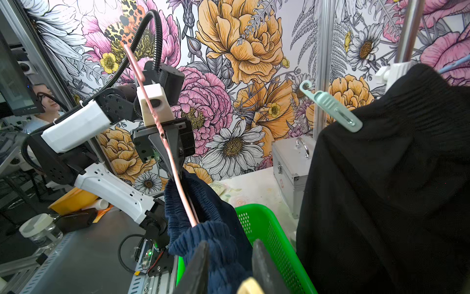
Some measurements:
Estimate the distance from the fingertips to the teal clothespin.

Looks like 0.160 m.

